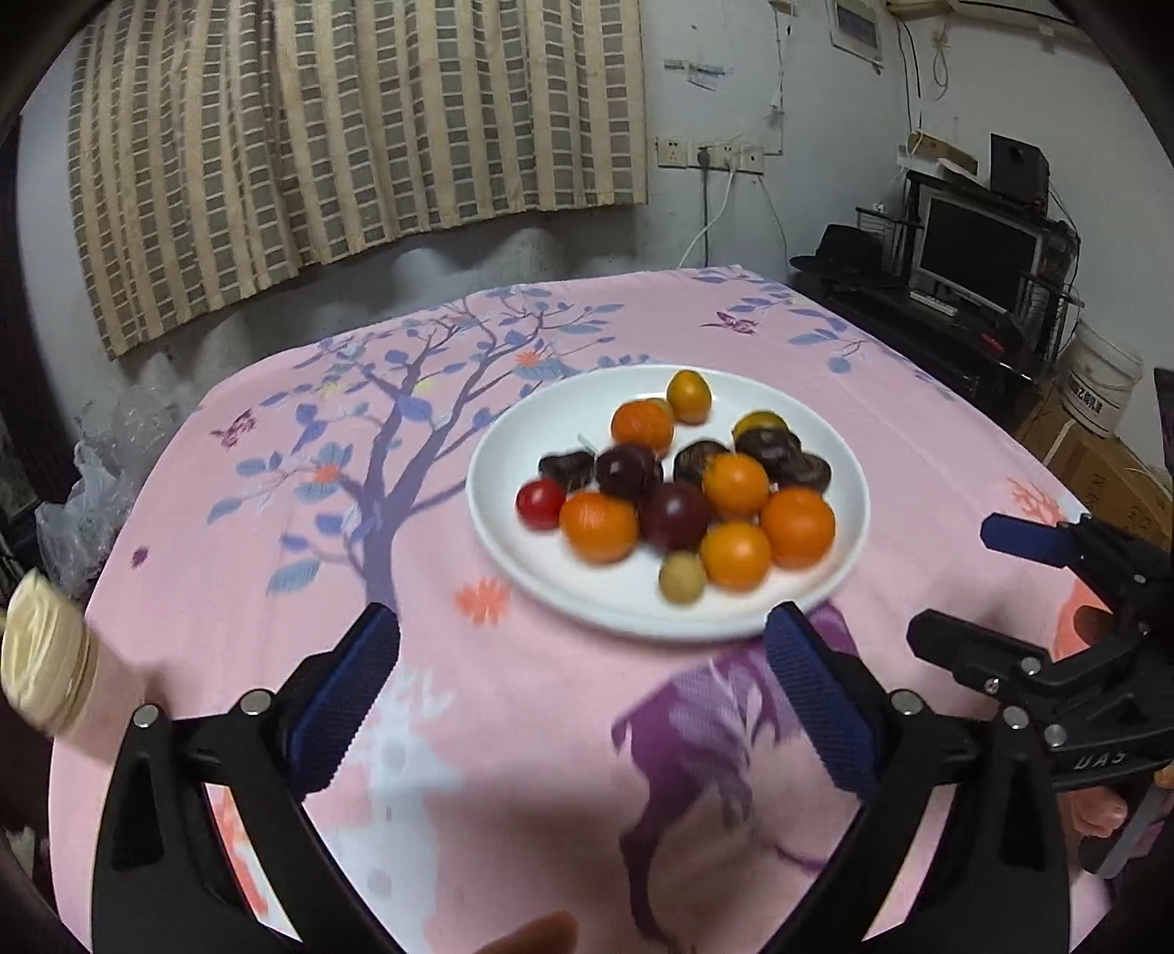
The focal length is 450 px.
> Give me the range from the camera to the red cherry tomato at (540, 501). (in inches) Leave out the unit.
10.2
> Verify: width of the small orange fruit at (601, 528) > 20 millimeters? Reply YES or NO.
YES
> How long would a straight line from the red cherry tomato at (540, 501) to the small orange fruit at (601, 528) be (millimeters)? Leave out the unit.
44
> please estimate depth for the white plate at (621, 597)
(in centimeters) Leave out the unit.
23.2
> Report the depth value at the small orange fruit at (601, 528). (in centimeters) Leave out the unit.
23.5
